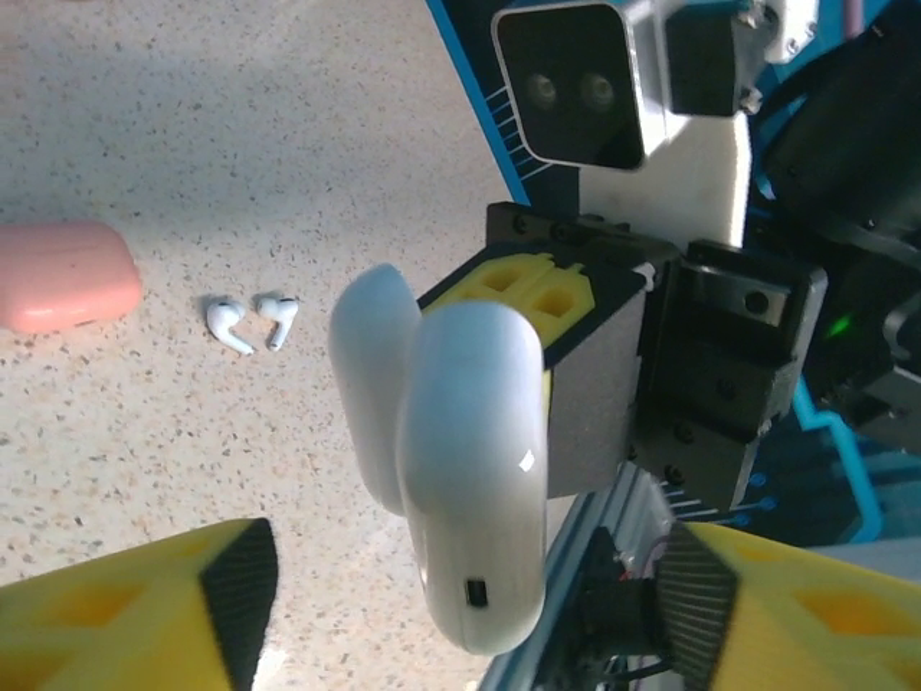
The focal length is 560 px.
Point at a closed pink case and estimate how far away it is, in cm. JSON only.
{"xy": [59, 272], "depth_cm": 22.7}
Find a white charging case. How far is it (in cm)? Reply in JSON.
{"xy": [477, 459], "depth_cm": 7.3}
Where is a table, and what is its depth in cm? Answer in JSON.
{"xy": [218, 114], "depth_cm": 34.6}
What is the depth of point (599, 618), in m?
0.483
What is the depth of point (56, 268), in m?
0.227
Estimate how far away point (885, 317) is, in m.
0.197
